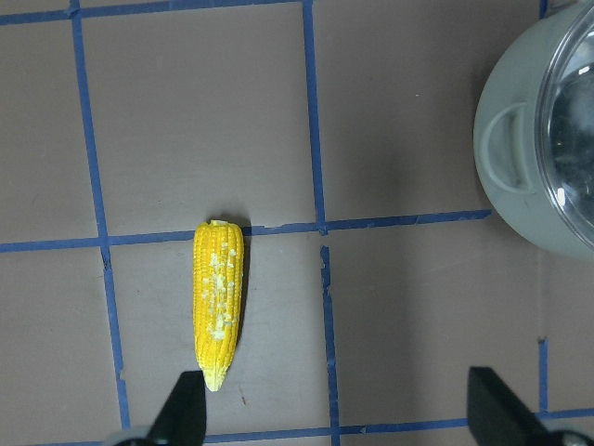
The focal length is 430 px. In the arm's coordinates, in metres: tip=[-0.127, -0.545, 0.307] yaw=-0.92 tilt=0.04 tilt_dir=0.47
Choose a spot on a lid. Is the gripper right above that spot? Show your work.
Lid: at (566, 98)
Going straight down, the gripper lands at: (311, 256)
Error right in the picture ≈ 0.246 m
Error up in the picture ≈ 0.155 m
Picture right, in the arm's axes = (cos(yaw), sin(yaw)) = (cos(-0.92), sin(-0.92)) = (0.606, -0.796)
Picture up, in the arm's axes = (-sin(yaw), cos(yaw)) = (0.796, 0.606)
Move = error right × picture right + error up × picture up = 0.246 × (0.606, -0.796) + 0.155 × (0.796, 0.606) = (0.272, -0.102) m
New position = tip + move = (-0.127, -0.545) + (0.272, -0.102) = (0.145, -0.647) m
Length of the move = √(0.272² + (-0.102)²) = 0.290 m
Lined up (within 0.02 m)? 0.290 ≥ 0.02, so no
